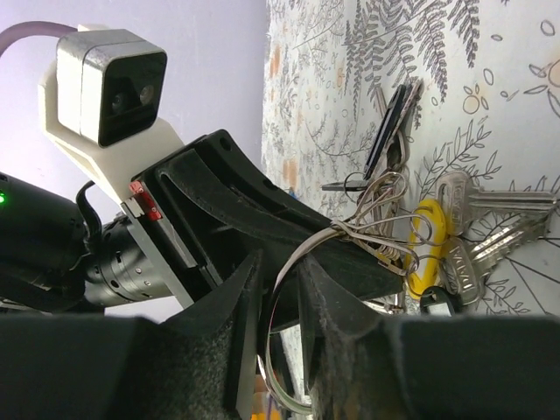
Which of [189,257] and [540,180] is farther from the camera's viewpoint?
[189,257]

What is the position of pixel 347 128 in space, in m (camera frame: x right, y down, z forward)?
(0.045, -0.059, 0.237)

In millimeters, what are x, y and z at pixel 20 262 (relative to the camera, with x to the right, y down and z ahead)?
(-131, 24, 169)

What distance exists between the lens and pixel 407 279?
161 millimetres

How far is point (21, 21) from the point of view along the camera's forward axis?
21.29 inches

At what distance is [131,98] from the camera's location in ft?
0.50

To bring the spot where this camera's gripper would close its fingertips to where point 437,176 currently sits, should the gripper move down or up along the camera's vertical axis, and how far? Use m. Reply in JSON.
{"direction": "up", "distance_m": 0.035}

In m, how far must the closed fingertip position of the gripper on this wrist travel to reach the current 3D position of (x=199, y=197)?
0.04

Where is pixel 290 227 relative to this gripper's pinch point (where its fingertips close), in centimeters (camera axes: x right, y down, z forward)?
(0.4, -1.2, 1.3)

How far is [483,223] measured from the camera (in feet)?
0.40

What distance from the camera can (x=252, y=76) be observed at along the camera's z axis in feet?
2.10

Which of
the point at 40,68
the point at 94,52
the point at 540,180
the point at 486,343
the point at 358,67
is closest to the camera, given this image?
the point at 486,343

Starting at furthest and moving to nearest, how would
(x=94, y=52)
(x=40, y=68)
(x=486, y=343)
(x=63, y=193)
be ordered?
(x=63, y=193), (x=40, y=68), (x=94, y=52), (x=486, y=343)

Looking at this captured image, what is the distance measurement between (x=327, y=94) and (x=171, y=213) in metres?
0.18

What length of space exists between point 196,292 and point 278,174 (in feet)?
1.07

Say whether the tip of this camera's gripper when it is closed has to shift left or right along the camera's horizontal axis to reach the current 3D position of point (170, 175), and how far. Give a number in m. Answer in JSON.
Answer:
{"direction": "left", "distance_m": 0.048}

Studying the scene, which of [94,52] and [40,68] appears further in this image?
[40,68]

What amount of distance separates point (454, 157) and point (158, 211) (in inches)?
4.98

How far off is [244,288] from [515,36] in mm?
113

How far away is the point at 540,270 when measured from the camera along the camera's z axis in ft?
0.33

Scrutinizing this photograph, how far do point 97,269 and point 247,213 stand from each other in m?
0.11

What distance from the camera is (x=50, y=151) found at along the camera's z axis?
2.035 ft

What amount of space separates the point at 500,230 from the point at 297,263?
0.07m

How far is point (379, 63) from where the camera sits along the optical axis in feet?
0.62

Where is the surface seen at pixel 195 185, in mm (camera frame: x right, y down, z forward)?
(-39, -13, 153)

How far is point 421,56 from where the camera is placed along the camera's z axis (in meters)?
0.15

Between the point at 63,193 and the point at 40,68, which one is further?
the point at 63,193
